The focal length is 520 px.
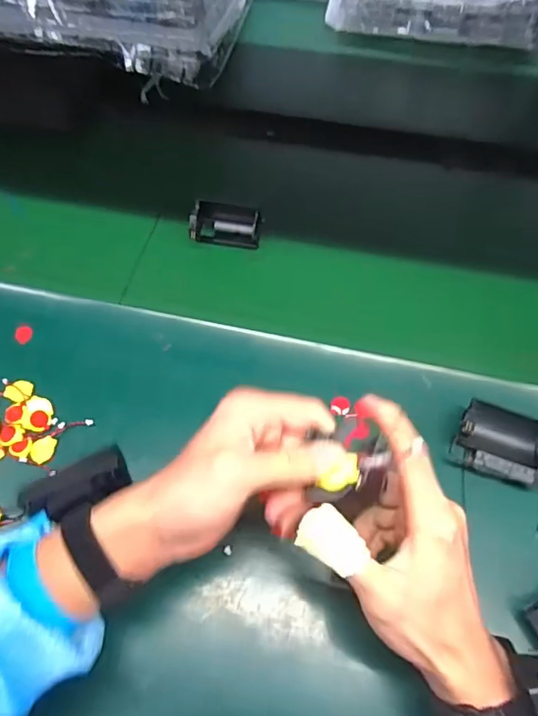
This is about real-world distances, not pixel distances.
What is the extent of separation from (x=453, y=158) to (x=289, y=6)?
0.34m

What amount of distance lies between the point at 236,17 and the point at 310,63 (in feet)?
0.42

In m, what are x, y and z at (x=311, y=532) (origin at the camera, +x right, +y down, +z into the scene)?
(0.022, 0.097, 0.289)

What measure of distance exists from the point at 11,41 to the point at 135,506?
27.52 inches

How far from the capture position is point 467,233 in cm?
78.0

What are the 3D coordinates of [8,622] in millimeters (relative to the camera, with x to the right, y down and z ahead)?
(-140, 141, 265)

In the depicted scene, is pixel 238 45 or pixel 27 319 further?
pixel 238 45

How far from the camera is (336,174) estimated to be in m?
0.80

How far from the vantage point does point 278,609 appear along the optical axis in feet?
1.25

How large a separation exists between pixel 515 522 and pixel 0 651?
0.37 m

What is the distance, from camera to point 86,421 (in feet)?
1.44

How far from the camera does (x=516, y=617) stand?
384 millimetres

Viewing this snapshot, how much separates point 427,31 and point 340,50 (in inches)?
4.83

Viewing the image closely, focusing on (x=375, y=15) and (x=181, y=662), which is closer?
(x=181, y=662)

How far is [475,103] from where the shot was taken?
2.741 feet

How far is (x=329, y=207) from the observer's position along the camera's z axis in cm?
83.0

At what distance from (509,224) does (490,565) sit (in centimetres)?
50.6

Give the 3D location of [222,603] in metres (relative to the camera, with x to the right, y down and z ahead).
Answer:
(-0.036, 0.181, 0.378)

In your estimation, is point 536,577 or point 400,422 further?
point 536,577

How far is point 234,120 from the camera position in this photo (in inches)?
29.45

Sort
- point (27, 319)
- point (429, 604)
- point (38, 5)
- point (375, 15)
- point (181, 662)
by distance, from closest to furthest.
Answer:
1. point (429, 604)
2. point (181, 662)
3. point (27, 319)
4. point (38, 5)
5. point (375, 15)

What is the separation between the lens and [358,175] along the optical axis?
792 mm

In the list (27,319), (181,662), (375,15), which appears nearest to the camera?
(181,662)
